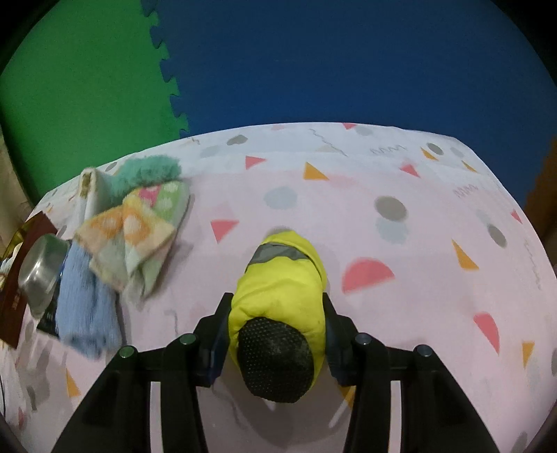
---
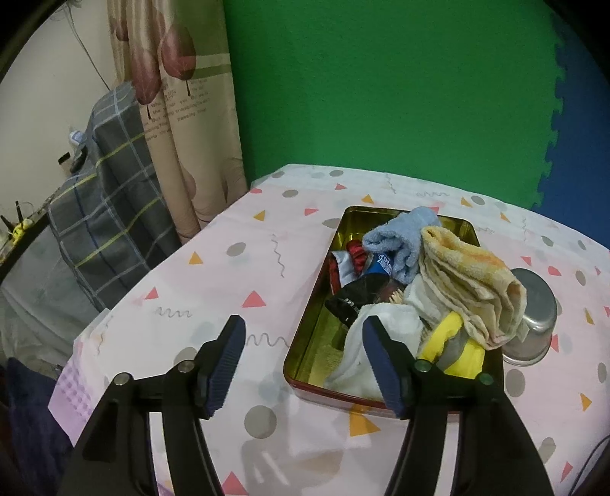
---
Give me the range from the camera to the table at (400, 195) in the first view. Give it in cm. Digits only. 18.0
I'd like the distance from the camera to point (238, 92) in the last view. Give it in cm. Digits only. 51.6
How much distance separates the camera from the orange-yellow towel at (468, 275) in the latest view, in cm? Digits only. 14.1
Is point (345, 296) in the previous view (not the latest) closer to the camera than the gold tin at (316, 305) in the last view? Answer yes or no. yes
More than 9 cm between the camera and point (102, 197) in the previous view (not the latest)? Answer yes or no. yes
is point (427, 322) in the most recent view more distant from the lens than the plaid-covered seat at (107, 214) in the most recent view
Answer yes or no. no
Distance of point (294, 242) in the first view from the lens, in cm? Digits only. 11.7
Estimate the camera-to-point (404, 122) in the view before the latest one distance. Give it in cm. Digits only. 28.4
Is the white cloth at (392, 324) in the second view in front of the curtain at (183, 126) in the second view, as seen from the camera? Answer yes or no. yes
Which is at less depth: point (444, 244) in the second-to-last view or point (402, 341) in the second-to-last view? point (402, 341) in the second-to-last view
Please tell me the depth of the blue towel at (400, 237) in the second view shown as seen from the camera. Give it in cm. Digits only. 19.6
